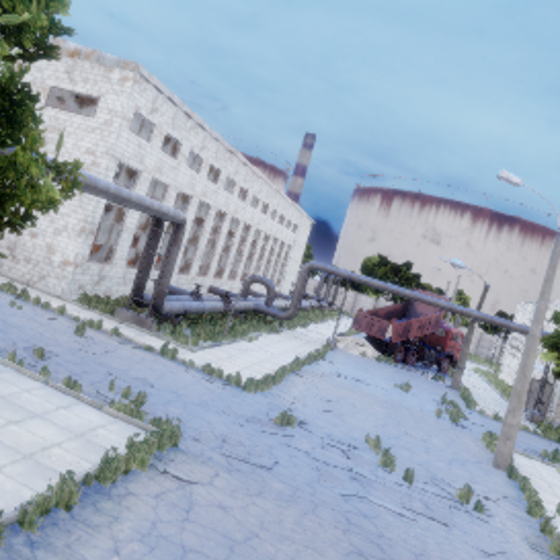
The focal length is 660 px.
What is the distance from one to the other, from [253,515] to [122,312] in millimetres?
16615

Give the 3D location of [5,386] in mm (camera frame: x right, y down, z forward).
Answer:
(-6233, 2428, 14496)

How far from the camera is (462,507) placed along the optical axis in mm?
19245

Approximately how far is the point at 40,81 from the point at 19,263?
9.05 meters

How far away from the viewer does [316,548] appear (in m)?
12.8

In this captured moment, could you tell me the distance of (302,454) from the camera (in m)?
18.6

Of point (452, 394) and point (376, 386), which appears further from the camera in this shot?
point (452, 394)

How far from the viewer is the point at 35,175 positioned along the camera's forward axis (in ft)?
34.8

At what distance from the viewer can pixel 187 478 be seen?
13432 mm

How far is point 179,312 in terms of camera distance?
31.6 metres

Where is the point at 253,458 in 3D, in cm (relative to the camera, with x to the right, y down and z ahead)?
(-81, 404, 1653)

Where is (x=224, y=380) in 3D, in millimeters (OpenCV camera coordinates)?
(-2151, 3406, 24195)

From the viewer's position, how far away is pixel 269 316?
53.0 metres

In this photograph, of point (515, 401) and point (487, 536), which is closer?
point (487, 536)

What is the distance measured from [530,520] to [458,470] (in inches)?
122

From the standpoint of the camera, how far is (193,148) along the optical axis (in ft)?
129

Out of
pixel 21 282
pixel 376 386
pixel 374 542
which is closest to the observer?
pixel 374 542

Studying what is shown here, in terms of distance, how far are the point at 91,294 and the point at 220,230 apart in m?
20.0

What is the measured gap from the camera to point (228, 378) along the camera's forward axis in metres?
23.8

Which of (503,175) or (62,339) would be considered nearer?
(62,339)

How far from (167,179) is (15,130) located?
25.7 metres

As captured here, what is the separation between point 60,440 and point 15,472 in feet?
6.97

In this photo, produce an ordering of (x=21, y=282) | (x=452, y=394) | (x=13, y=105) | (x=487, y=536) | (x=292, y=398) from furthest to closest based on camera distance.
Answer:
(x=452, y=394), (x=21, y=282), (x=292, y=398), (x=487, y=536), (x=13, y=105)
